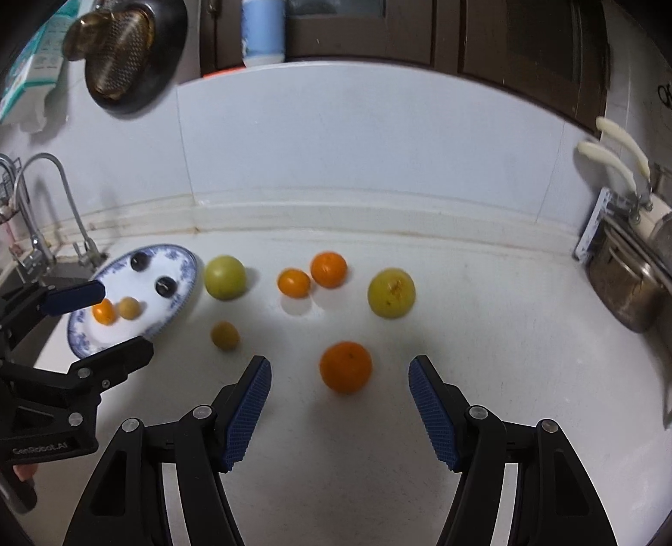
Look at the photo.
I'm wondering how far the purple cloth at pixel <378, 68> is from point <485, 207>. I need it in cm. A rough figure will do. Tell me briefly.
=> I can't find the purple cloth in this picture.
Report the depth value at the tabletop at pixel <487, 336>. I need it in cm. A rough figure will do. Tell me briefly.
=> Estimated at 24 cm.
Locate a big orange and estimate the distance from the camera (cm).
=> <346, 367>, 19 cm
